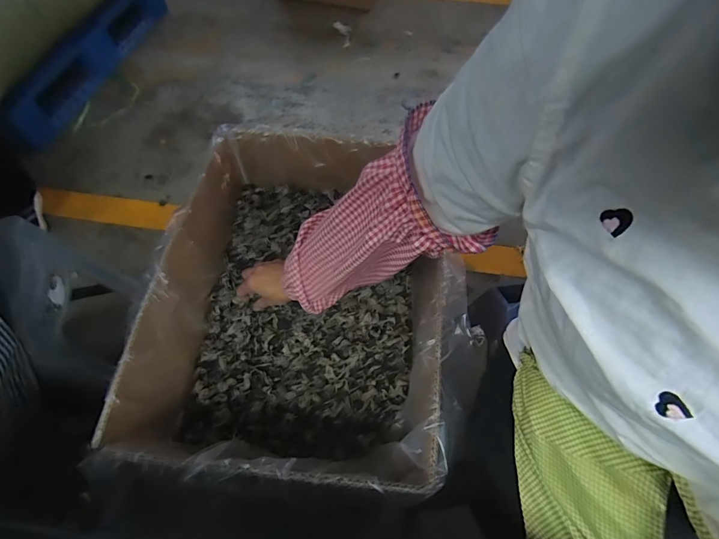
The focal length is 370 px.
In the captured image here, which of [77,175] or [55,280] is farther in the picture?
[77,175]

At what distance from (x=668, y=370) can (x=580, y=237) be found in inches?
3.08

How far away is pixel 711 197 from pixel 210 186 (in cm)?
56.1

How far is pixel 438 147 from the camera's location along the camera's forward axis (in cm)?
26.1

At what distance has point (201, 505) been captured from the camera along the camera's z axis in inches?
13.92

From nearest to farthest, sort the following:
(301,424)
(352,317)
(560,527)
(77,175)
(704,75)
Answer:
(704,75), (560,527), (301,424), (352,317), (77,175)

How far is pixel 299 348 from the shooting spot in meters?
0.615

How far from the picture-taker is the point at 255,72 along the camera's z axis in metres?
1.529

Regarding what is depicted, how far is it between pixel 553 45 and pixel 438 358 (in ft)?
1.068

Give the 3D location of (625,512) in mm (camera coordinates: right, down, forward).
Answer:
(189, 173, 265)

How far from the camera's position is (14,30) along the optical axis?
117.8cm

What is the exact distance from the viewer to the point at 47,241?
66.6 centimetres

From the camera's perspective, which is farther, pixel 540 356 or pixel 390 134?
pixel 390 134

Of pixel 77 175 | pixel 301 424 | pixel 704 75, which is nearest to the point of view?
pixel 704 75

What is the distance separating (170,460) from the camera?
37.2 cm

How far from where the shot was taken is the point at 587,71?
0.156m

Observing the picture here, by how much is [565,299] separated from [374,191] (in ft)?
0.639

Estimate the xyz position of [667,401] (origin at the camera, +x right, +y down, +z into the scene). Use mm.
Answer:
(156, 67, 189)

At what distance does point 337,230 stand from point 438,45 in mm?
1571

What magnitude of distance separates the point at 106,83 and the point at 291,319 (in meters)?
1.419

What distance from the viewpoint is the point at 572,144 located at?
180 millimetres

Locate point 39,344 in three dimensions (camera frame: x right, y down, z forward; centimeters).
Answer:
(-47.9, 11.3, 56.1)
